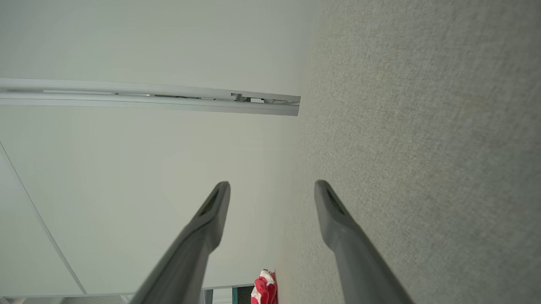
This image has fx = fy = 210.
camera to the spot at pixel (454, 235) distance pls
Roughly is fine. Answer in a sentence.
Seen from the camera, the spot at pixel (454, 235) lies at a depth of 0.10 m.
Tell me the distance from the camera to the spot at pixel (326, 264). Roughly is fine. Answer in a sentence.
The distance between the camera and the spot at pixel (326, 264) comes out to 0.25 m.
How far does the spot at pixel (294, 167) lie from the point of view of this shot? Roughly is fine. Answer in a sentence.
The camera sees the spot at pixel (294, 167) at a depth of 0.41 m.
What's the distance to the spot at pixel (413, 125) from the camera position? Roughly is fine. Answer in a sentence.
From where the picture was taken, the spot at pixel (413, 125) is about 0.13 m away.
Of the spot at pixel (467, 169) and the spot at pixel (89, 61), which one is farther from the camera? Answer in a sentence.
From the camera's viewpoint, the farther of the spot at pixel (89, 61) and the spot at pixel (467, 169) is the spot at pixel (89, 61).
Length of the straight line joining the spot at pixel (294, 167) and the spot at pixel (467, 169)? Roughly is fine. Answer in a sentence.
Measured point to point, the spot at pixel (294, 167) and the spot at pixel (467, 169) are 0.32 m apart.
The spot at pixel (454, 235) to the spot at pixel (413, 125), how far? Roughly is fine. Answer in a sentence.
The distance from the spot at pixel (454, 235) to the spot at pixel (413, 125) is 0.07 m.
